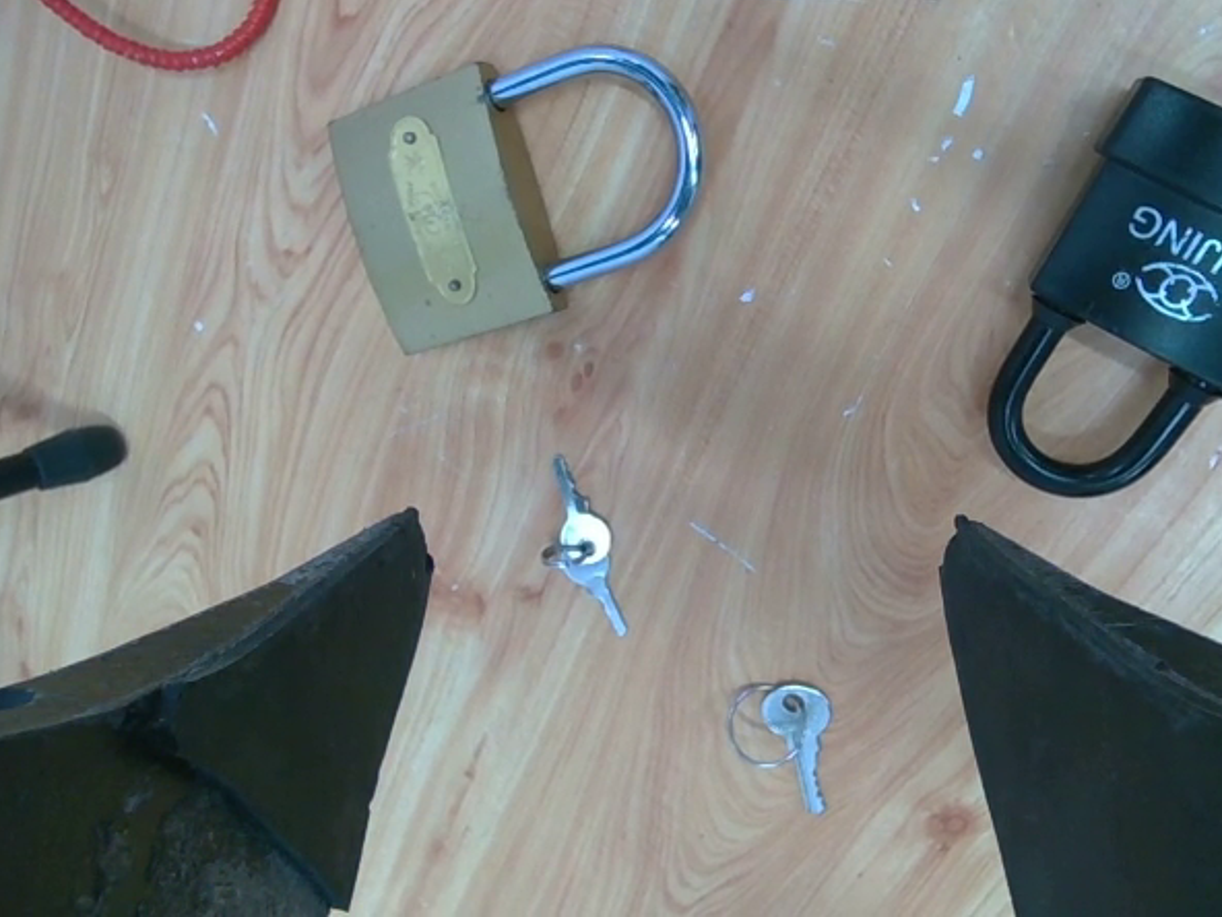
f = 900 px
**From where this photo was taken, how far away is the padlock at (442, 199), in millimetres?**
234 mm

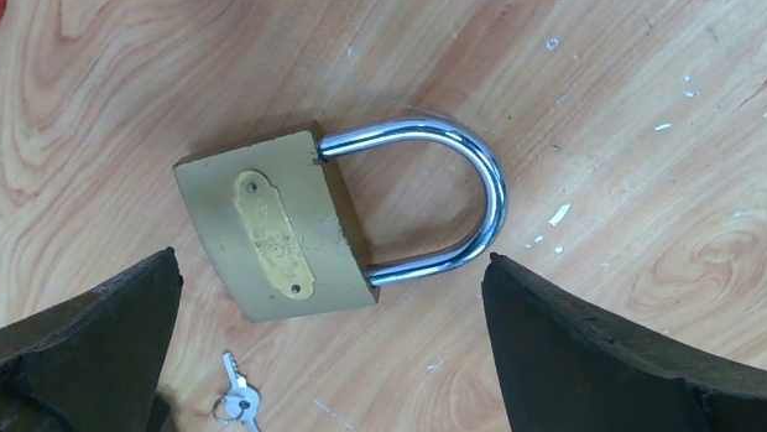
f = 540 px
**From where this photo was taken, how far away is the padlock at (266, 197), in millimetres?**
169 mm

